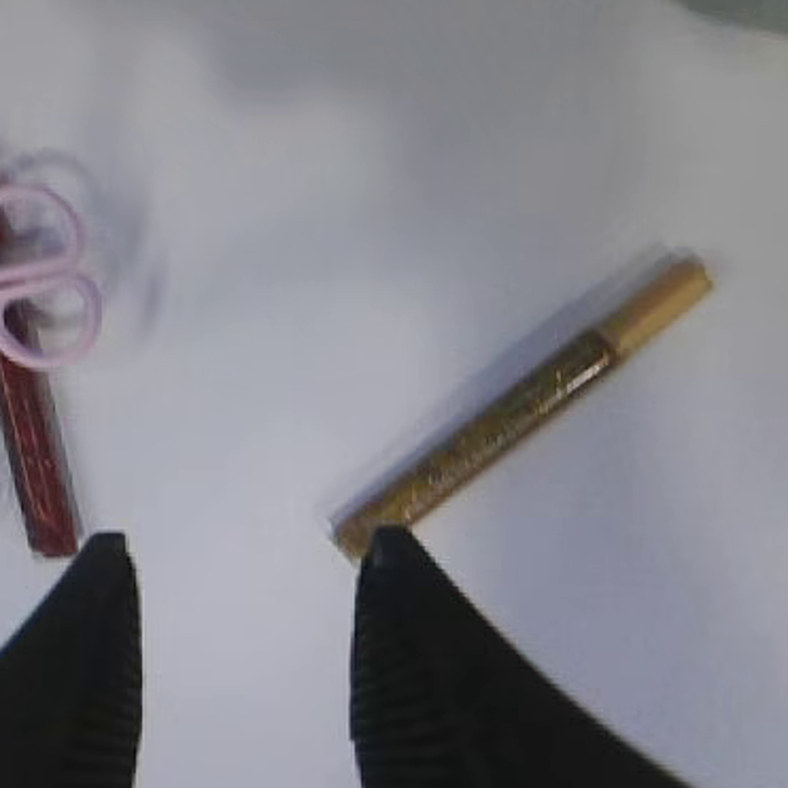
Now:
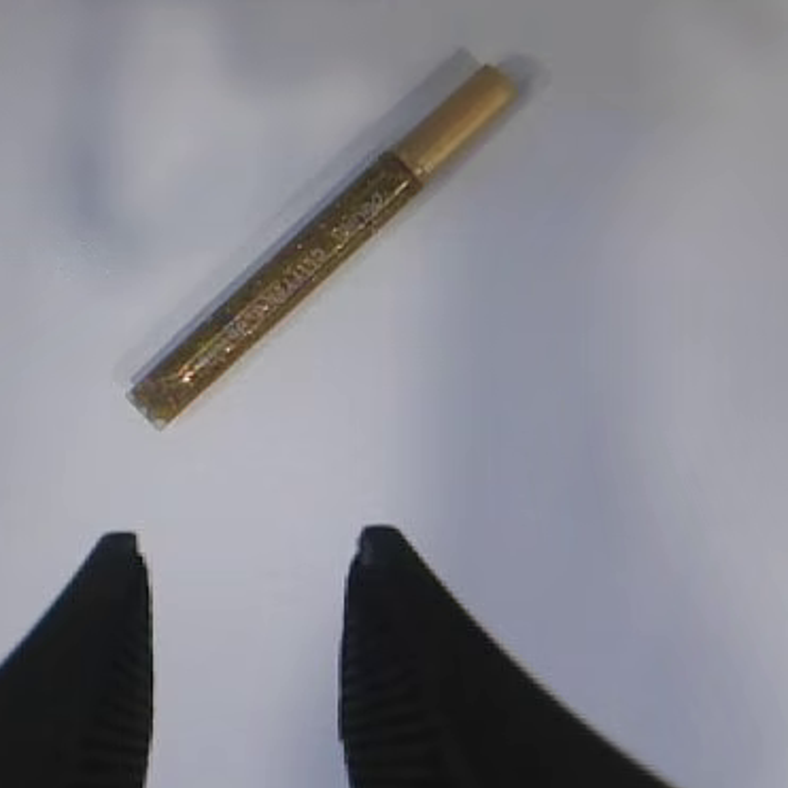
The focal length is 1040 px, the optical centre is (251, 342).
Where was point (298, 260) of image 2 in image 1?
[502, 422]
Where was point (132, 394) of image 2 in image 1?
[333, 533]
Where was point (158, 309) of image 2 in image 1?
[360, 458]
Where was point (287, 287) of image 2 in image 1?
[491, 445]
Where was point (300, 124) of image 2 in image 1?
[505, 298]
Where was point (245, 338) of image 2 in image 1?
[447, 487]
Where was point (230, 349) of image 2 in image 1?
[432, 496]
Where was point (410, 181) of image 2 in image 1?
[611, 356]
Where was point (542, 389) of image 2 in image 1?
[718, 550]
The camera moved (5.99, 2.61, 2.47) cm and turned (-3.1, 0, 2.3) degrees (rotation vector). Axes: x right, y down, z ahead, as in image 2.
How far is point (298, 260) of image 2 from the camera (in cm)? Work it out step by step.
In image 1: (502, 422)
Lens distortion: small
With the camera's turn undone = (502, 422) rotated by (3.1, 0, -2.3) degrees = (503, 355)
Parallax in x = 503 - 298 = 205 px
Pixels from centre = 503 - 251 = 252 px
Depth = (focal length · move right - pixels from centre · move ahead) / parallax = (1040 · 5.99 - 252 · 2.47) / 205 = (6229.6 - 622.44) / 205 = 5607.16 / 205 = 27.4 cm
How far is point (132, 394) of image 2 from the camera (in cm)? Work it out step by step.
In image 1: (333, 533)
Lens distortion: small
With the camera's turn undone = (333, 533) rotated by (3.1, 0, -2.3) degrees = (339, 472)
Parallax in x = 339 - 132 = 207 px
Pixels from centre = 339 - 251 = 88 px
Depth = (focal length · move right - pixels from centre · move ahead) / parallax = (1040 · 5.99 - 88 · 2.47) / 207 = (6229.6 - 217.36) / 207 = 6012.24 / 207 = 29.0 cm
